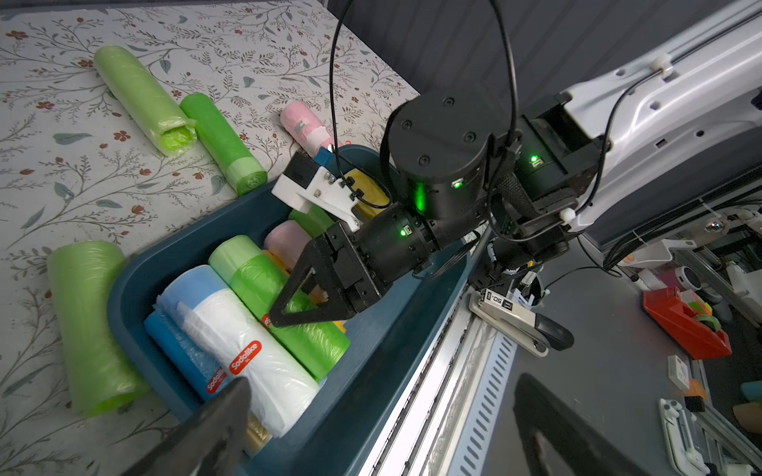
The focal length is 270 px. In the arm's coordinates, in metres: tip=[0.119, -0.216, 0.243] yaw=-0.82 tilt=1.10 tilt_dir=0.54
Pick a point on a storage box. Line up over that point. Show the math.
Storage box: at (371, 370)
Going straight down, the gripper lands at: (309, 410)
Gap right in the picture ≈ 0.079 m
Gap up in the picture ≈ 0.042 m
Picture right, in the arm's axes = (cos(yaw), sin(yaw)) = (cos(-0.82), sin(-0.82)) = (0.682, -0.731)
Picture up, in the arm's axes = (-sin(yaw), cos(yaw)) = (0.731, 0.682)
Move = gap right * picture right + gap up * picture up = 0.079 * (0.682, -0.731) + 0.042 * (0.731, 0.682) = (0.085, -0.029) m
New position = tip + move = (0.119, -0.216) + (0.085, -0.029) = (0.204, -0.245) m
Distance to move = sqrt(0.085^2 + (-0.029)^2) = 0.090 m
Already lined up (within 0.02 m)? 0.090 >= 0.02, so no
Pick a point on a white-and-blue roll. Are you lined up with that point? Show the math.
White-and-blue roll: at (247, 342)
Going straight down, the gripper lands at: (309, 410)
Gap right in the picture ≈ -0.056 m
Gap up in the picture ≈ 0.043 m
Picture right, in the arm's axes = (cos(yaw), sin(yaw)) = (cos(-0.82), sin(-0.82)) = (0.682, -0.731)
Picture up, in the arm's axes = (-sin(yaw), cos(yaw)) = (0.731, 0.682)
Move = gap right * picture right + gap up * picture up = -0.056 * (0.682, -0.731) + 0.043 * (0.731, 0.682) = (-0.007, 0.070) m
New position = tip + move = (0.119, -0.216) + (-0.007, 0.070) = (0.112, -0.146) m
Distance to move = sqrt((-0.007)^2 + 0.070^2) = 0.070 m
Lined up (within 0.02 m)? 0.070 >= 0.02, so no
